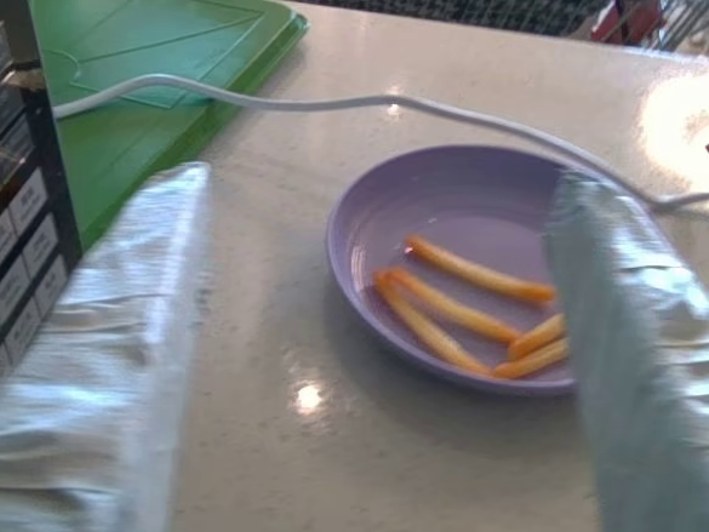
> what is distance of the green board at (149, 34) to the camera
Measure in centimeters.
61.2
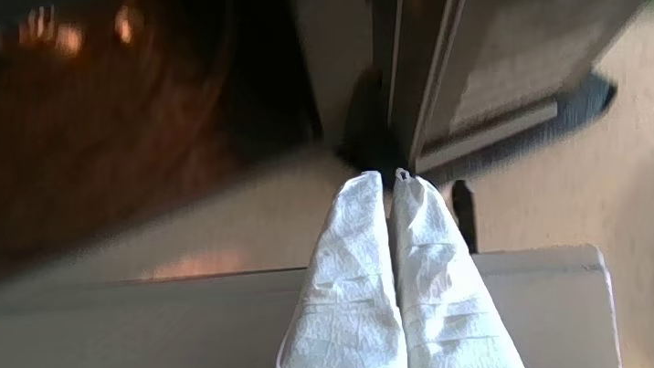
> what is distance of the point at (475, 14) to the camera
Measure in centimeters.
20.0
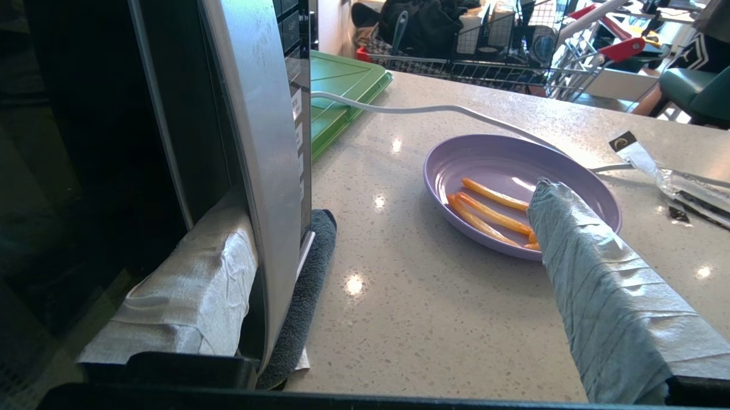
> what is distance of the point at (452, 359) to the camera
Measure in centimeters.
26.7
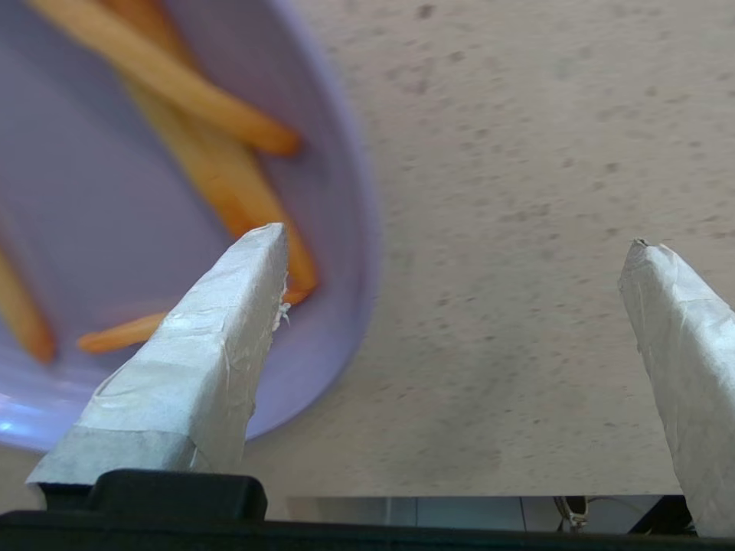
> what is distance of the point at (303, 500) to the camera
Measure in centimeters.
25.5
